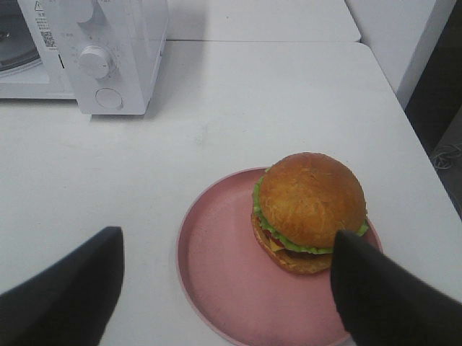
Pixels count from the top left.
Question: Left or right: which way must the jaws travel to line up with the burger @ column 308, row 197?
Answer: Right.

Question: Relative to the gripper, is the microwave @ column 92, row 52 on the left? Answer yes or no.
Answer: Yes.

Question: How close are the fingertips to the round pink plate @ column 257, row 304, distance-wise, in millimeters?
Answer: 249 millimeters.

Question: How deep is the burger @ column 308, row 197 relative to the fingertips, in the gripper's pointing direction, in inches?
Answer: 7.3 inches.

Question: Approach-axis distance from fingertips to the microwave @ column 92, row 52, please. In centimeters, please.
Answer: 35.5 centimeters.

